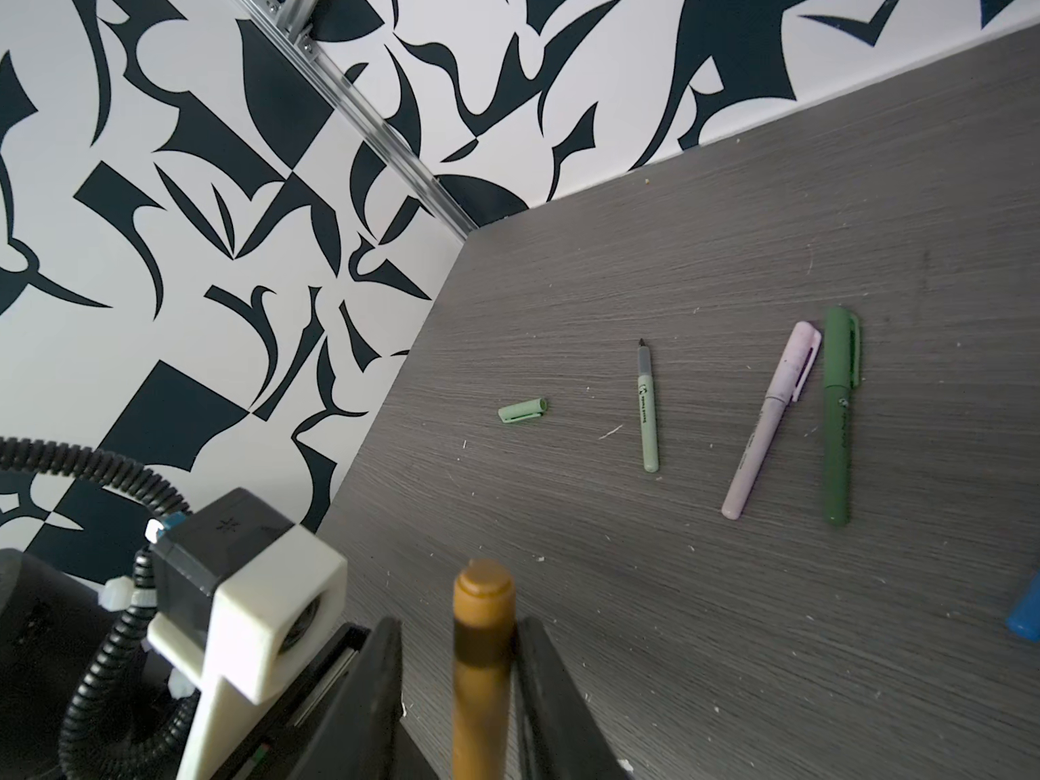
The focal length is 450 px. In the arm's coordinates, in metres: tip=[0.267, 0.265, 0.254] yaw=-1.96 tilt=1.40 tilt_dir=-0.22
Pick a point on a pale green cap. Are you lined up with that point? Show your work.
Pale green cap: pixel (523, 412)
Where the gripper would land, going straight down: (454, 638)
Gap right in the image ~ -0.111 m, after correcting for the viewing angle (in raw pixels, the point is right of the landing spot)
Gap up in the image ~ 0.302 m
Image right, in the arm's axes = (cos(yaw), sin(yaw)) = (cos(-1.96), sin(-1.96)) = (-0.379, -0.925)
Image up, in the arm's axes = (-sin(yaw), cos(yaw)) = (0.925, -0.379)
Move = gap right * image right + gap up * image up = -0.111 * (-0.379, -0.925) + 0.302 * (0.925, -0.379) = (0.321, -0.012) m
Target = tip + move = (0.267, 0.265) + (0.321, -0.012) = (0.588, 0.253) m
Length of the move = sqrt(0.321**2 + (-0.012)**2) = 0.321 m
Lined up (within 0.02 m)? 0.321 >= 0.02, so no
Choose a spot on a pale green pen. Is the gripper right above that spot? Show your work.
Pale green pen: pixel (648, 412)
Where the gripper would land, going straight down: (454, 638)
Gap right in the image ~ 0.004 m
Gap up in the image ~ 0.222 m
Image right, in the arm's axes = (cos(yaw), sin(yaw)) = (cos(-1.96), sin(-1.96)) = (-0.379, -0.925)
Image up, in the arm's axes = (-sin(yaw), cos(yaw)) = (0.925, -0.379)
Move = gap right * image right + gap up * image up = 0.004 * (-0.379, -0.925) + 0.222 * (0.925, -0.379) = (0.204, -0.088) m
Target = tip + move = (0.267, 0.265) + (0.204, -0.088) = (0.471, 0.177) m
Length of the move = sqrt(0.204**2 + (-0.088)**2) = 0.222 m
Lined up (within 0.02 m)? 0.222 >= 0.02, so no
